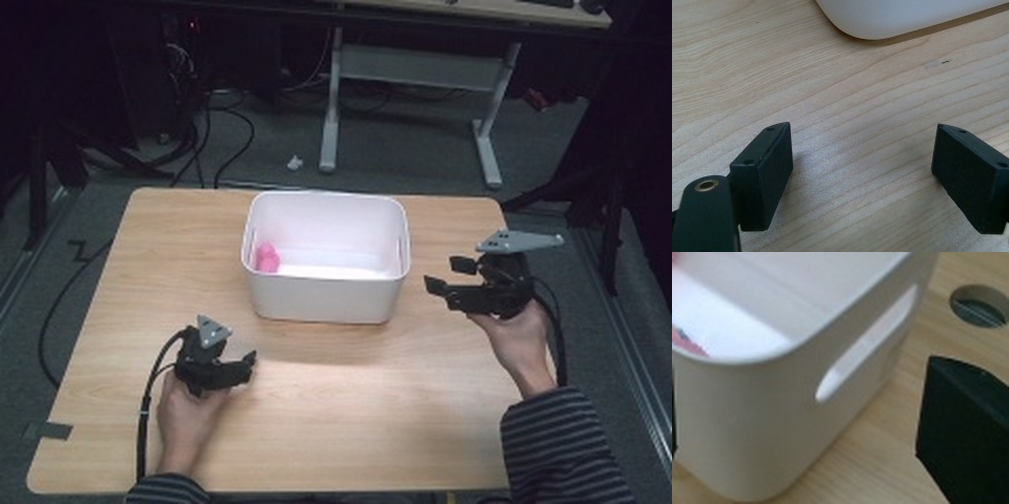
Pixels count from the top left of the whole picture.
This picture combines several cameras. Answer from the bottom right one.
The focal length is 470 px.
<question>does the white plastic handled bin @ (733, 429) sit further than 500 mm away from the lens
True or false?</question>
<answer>false</answer>
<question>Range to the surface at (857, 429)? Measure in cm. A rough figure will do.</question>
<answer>Roughly 32 cm from the viewpoint.</answer>
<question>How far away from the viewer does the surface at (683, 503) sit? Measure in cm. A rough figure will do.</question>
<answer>Looks like 27 cm.</answer>
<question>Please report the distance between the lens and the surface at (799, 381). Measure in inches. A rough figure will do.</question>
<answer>The depth is 7 in.</answer>
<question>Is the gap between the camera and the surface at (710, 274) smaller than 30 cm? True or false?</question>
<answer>false</answer>
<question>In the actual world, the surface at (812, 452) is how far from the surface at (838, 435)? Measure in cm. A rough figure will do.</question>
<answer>The distance is about 5 cm.</answer>
